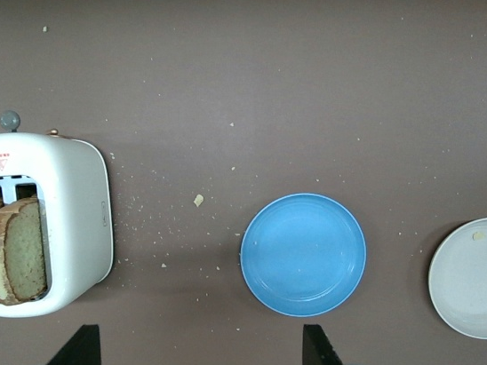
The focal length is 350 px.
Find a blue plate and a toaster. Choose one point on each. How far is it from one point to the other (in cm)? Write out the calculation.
Blue plate: at (303, 246), depth ≈ 55.7 cm
Toaster: at (12, 166), depth ≈ 39.3 cm
Offset in the image plane ≈ 38.8 cm
Depth offset = 55.7 - 39.3 = 16.4 cm
Distance = sqrt(offset in the image plane^2 + depth offset^2) = sqrt(38.8^2 + 16.4^2) = 42.1 cm
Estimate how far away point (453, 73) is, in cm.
54.2
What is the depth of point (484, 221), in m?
0.543
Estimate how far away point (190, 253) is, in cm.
56.4
